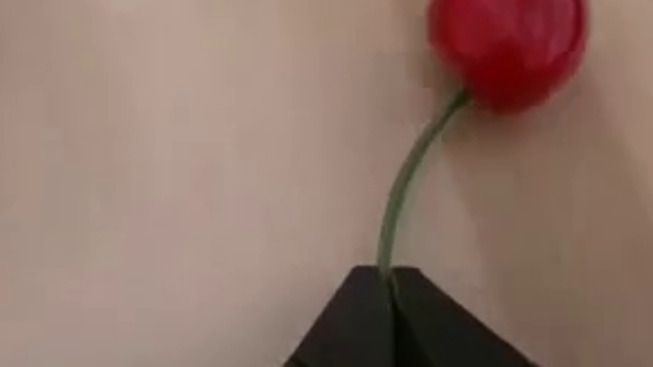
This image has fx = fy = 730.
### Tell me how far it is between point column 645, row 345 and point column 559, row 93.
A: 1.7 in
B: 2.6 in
A

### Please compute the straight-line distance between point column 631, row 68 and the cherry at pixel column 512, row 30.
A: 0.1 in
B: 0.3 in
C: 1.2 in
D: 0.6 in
C

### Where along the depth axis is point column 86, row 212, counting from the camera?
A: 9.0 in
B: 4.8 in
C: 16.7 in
B

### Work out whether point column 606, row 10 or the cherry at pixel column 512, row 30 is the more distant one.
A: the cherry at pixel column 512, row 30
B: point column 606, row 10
B

